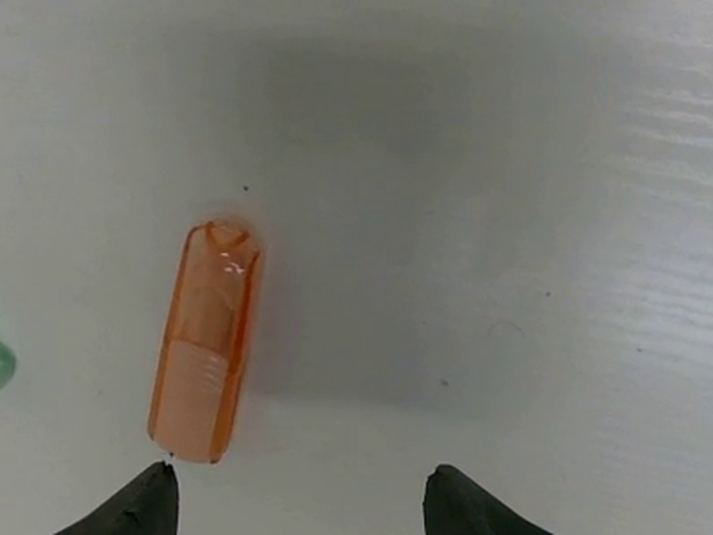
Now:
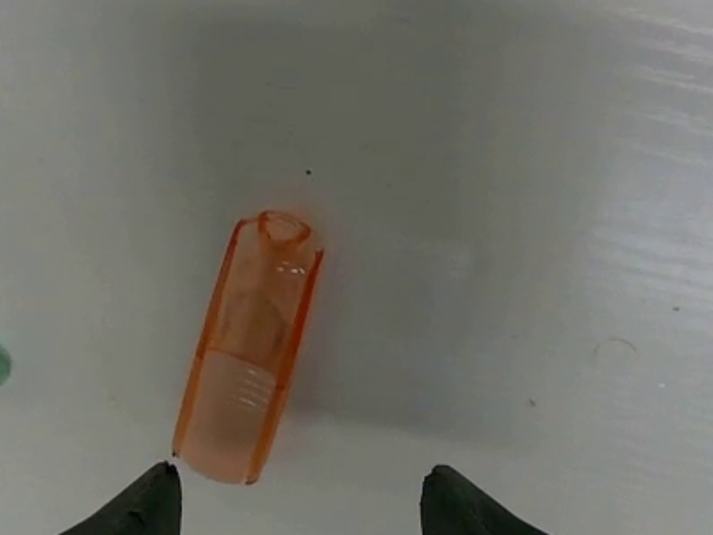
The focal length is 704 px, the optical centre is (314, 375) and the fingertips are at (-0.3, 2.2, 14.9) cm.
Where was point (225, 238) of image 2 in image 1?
[182, 242]
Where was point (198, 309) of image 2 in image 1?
[165, 305]
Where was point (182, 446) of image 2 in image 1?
[156, 429]
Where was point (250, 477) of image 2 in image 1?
[213, 455]
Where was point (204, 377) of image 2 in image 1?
[170, 363]
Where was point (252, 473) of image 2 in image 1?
[214, 452]
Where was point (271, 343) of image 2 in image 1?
[223, 332]
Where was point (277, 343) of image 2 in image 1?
[228, 332]
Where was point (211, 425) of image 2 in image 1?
[177, 407]
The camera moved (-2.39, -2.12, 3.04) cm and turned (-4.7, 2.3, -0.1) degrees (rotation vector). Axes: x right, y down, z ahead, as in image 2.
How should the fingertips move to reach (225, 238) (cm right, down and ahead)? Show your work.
Match in image 1: (182, 242)
Lens distortion: small
Without the rotation = (182, 242) rotated by (4.7, -2.3, 0.1) degrees = (150, 179)
Parallax in x = 150 - 225 = -75 px
Pixels from centre = 150 - 314 = -164 px
Depth = (focal length * move right - pixels from centre * move ahead) / parallax = (704 * (-2.39) - (-164) * 3.04) / (-75) = (-1682.56 - (-498.56)) / (-75) = -1184 / (-75) = 15.8 cm
Right of the camera = (x - centre x) * depth / focal length = (225 - 314) * 15.8 / 704 = -2.0 cm
Down from the camera = (y - centre y) * depth / focal length = (238 - 375) * 15.8 / 704 = -3.1 cm
Offset = (right, down, depth) - fingertips = (-2.0, -3.1, 15.8) - (-0.3, 2.2, 14.9) = (-1.7, -5.3, 0.9) cm
Between the fingers? no
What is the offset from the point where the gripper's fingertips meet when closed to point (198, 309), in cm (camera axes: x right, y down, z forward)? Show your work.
Match in image 1: (165, 305)
Lens distortion: small
Without the rotation = (165, 305) rotated by (4.7, -2.3, 0.1) degrees = (133, 245)
Parallax in x = 133 - 198 = -65 px
Pixels from centre = 133 - 314 = -181 px
Depth = (focal length * move right - pixels from centre * move ahead) / parallax = (704 * (-2.39) - (-181) * 3.04) / (-65) = (-1682.56 - (-550.24)) / (-65) = -1132.32 / (-65) = 17.4 cm
Right of the camera = (x - centre x) * depth / focal length = (198 - 314) * 17.4 / 704 = -2.9 cm
Down from the camera = (y - centre y) * depth / focal length = (309 - 375) * 17.4 / 704 = -1.6 cm
Offset = (right, down, depth) - fingertips = (-2.9, -1.6, 17.4) - (-0.3, 2.2, 14.9) = (-2.6, -3.8, 2.5) cm
Between the fingers? no
